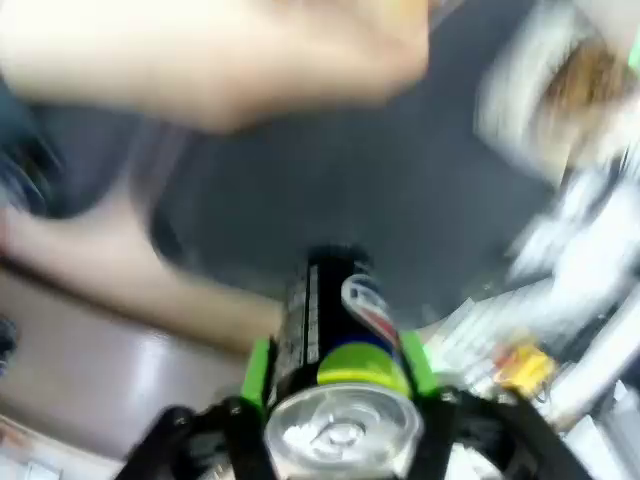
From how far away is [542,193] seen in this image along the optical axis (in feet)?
0.829

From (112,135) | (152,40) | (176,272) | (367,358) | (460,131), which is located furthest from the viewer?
(176,272)

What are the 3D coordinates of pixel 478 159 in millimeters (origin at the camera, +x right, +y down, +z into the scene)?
(111, -59, 232)

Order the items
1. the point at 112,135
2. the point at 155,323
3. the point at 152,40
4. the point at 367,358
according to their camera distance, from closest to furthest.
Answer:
the point at 367,358, the point at 152,40, the point at 112,135, the point at 155,323

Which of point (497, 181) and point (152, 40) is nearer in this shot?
point (152, 40)

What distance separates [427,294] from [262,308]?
0.436 ft

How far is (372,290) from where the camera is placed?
0.153 metres

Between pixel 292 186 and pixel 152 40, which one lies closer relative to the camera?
pixel 152 40

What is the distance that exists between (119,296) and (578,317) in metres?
0.751

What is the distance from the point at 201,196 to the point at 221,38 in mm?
97

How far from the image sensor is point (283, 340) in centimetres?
13.1

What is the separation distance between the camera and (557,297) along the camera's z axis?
55.3 centimetres

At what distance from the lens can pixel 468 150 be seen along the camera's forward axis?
0.228m

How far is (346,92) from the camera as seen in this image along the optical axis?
20.0 cm

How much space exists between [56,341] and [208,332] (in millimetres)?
154

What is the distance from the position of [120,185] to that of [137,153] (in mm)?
25

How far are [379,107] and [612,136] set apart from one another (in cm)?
14.1

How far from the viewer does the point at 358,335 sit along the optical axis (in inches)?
4.62

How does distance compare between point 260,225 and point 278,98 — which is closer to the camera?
point 278,98

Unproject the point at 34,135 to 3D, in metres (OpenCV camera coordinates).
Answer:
(-0.187, -0.072, 0.177)

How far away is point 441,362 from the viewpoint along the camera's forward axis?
1.821 ft

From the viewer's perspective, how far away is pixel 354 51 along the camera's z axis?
0.613ft

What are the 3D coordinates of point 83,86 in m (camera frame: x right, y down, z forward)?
(-0.142, -0.095, 0.171)
